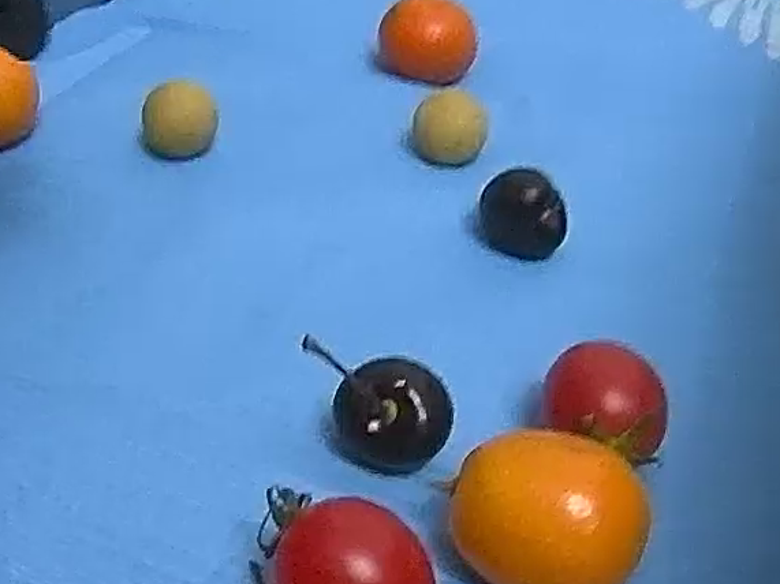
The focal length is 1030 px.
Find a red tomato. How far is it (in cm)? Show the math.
Location: (599, 390)
Edges: (549, 371), (667, 418)
Span in pixels = √((667 − 549)² + (418 − 371)²) = 127 px
True span ≈ 3.1 cm
Depth = focal length × true span / span in pixels = 1030 × 3.1 / 127 = 25.1 cm
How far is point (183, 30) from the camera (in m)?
0.44
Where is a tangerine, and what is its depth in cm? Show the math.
Location: (545, 508)
Edges: (451, 494), (644, 543)
Span in pixels = √((644 − 451)² + (543 − 494)²) = 199 px
True span ≈ 4.1 cm
Depth = focal length × true span / span in pixels = 1030 × 4.1 / 199 = 21.2 cm
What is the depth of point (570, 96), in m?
0.39
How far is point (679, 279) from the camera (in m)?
0.30
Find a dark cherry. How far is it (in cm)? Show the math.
Location: (394, 408)
Edges: (359, 464), (383, 357)
Span in pixels = √((383 − 359)² + (464 − 357)²) = 110 px
True span ≈ 2.5 cm
Depth = focal length × true span / span in pixels = 1030 × 2.5 / 110 = 23.4 cm
